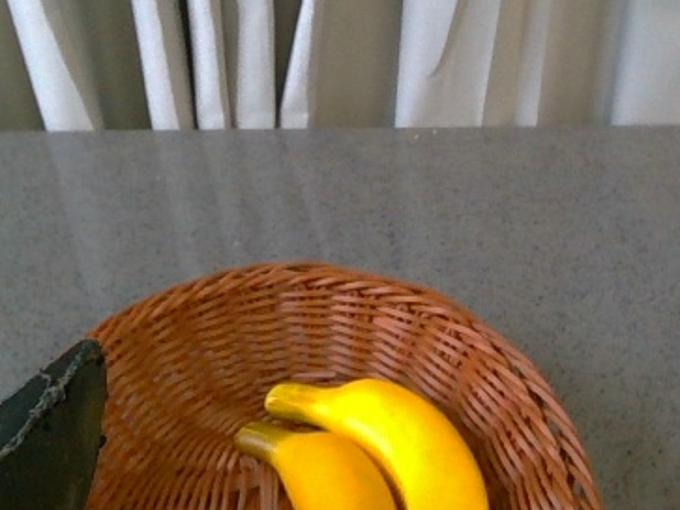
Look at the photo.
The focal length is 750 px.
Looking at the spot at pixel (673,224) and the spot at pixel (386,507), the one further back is the spot at pixel (673,224).
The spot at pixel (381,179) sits 57 centimetres from the camera.
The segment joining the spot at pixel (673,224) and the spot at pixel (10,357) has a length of 44 centimetres.
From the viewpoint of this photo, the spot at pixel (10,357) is 43 centimetres away.
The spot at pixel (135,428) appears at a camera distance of 36 centimetres.
